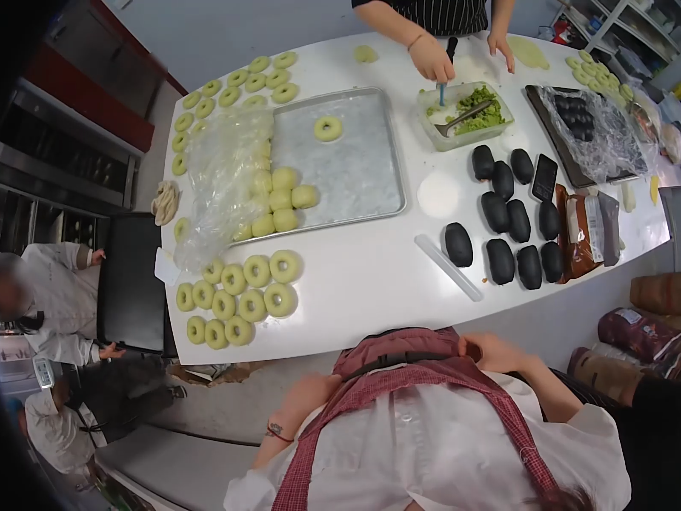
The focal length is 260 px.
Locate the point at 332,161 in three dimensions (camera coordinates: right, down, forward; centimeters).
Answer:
(-2.7, -25.3, 68.0)

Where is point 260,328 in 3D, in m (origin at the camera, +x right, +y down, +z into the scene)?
(-0.219, 0.191, 0.662)

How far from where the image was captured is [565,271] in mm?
520

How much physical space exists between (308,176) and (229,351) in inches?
20.82

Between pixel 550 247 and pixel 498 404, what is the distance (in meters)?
0.572

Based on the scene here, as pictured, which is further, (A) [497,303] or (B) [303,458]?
(A) [497,303]

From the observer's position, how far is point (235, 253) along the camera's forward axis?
0.674 metres

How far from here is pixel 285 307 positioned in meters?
0.643

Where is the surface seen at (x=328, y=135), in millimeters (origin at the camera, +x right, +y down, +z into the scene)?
(-42, -334, 677)

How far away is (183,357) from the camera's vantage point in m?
0.684

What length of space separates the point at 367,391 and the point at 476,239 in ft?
1.586

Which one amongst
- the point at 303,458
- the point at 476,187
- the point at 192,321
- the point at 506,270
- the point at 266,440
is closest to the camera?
the point at 303,458

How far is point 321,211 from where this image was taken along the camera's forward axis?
2.193ft

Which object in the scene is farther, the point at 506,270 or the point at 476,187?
the point at 476,187

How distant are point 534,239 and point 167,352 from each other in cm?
129.8

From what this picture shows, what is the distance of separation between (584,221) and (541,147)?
269 millimetres

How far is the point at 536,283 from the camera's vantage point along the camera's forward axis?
0.523 metres

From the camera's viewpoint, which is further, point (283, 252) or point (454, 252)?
point (283, 252)

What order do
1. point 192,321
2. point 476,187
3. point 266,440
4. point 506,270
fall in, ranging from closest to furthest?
1. point 266,440
2. point 506,270
3. point 476,187
4. point 192,321

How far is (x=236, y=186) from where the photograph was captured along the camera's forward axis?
630 mm

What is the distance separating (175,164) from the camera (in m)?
0.729

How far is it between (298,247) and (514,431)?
597mm

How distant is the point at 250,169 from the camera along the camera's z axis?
64.2cm
